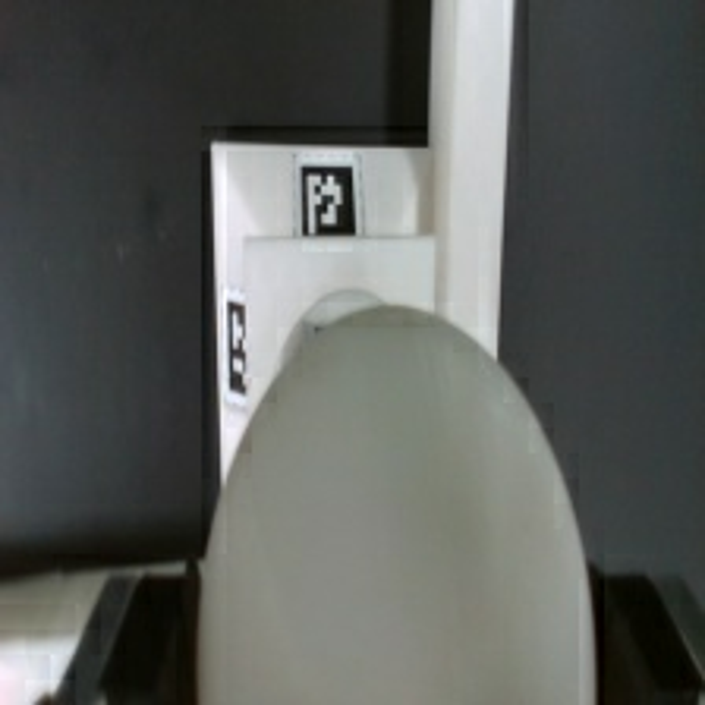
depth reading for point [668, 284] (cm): 23.1
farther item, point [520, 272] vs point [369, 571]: point [520, 272]
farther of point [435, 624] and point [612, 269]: point [612, 269]
